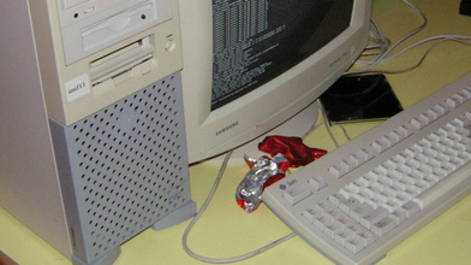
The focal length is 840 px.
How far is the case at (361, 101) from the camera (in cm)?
137.2
